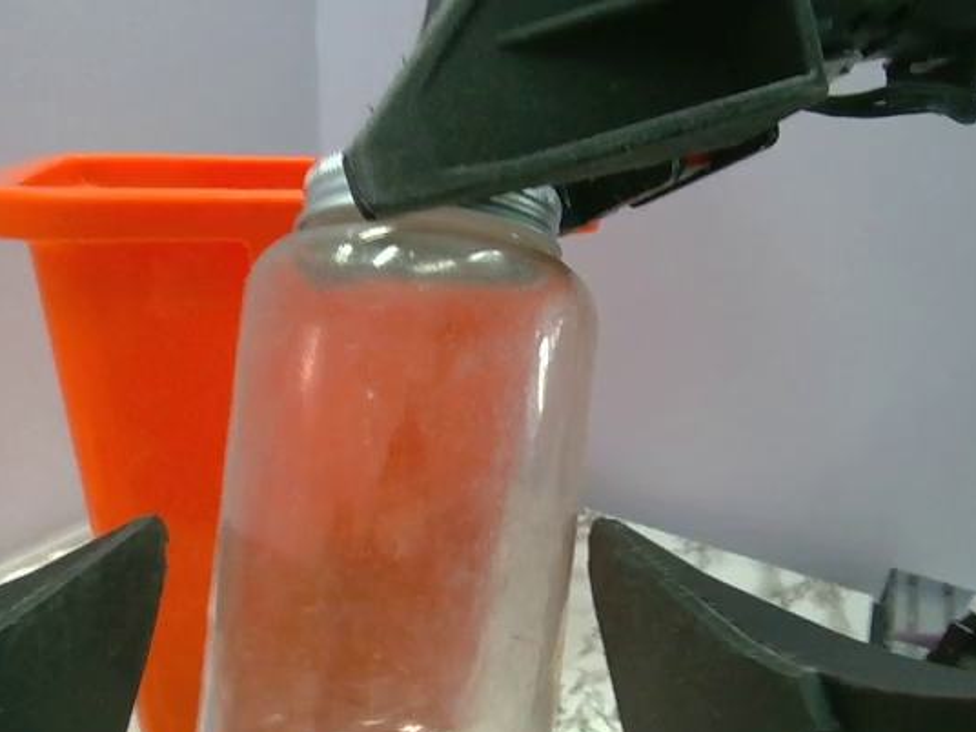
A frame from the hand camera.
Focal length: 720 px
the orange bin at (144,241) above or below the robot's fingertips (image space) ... Above.
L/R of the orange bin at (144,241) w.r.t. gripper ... Left.
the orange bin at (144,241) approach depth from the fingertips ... 173mm.
